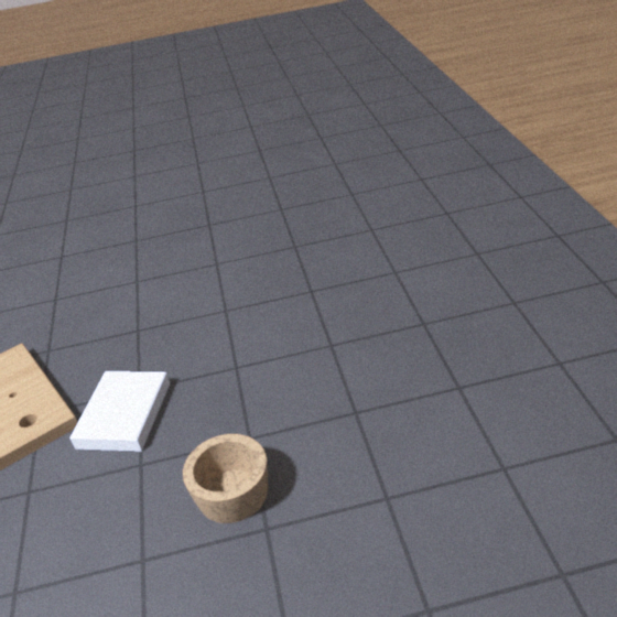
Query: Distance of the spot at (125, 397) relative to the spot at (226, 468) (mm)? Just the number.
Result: 80
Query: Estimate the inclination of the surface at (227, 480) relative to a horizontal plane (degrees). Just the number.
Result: 0
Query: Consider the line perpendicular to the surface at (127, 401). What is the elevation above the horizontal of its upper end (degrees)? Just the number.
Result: 90
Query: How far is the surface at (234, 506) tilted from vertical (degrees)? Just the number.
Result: 6
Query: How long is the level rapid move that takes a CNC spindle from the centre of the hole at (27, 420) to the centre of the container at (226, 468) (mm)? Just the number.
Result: 130
